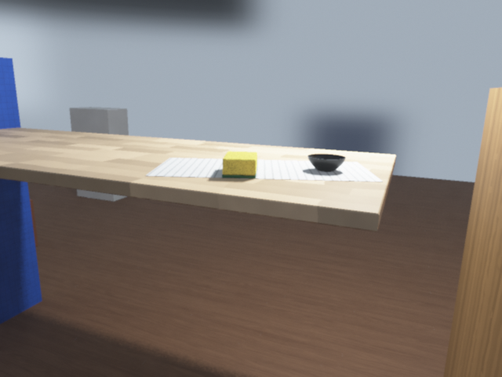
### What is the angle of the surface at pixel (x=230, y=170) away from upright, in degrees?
2 degrees

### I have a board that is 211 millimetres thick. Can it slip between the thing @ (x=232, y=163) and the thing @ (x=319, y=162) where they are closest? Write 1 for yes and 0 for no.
0

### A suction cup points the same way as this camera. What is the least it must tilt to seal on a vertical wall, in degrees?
14 degrees

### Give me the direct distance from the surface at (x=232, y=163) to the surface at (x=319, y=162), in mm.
197 millimetres

